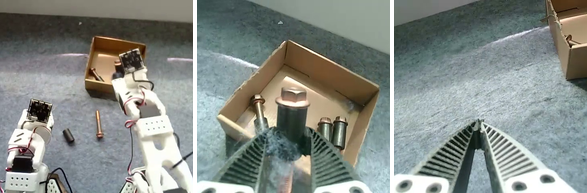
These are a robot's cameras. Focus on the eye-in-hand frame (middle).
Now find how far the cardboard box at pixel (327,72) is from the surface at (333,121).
75 mm
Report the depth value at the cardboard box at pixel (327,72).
278 mm or so.
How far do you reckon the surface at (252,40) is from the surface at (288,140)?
Looks like 275 mm.
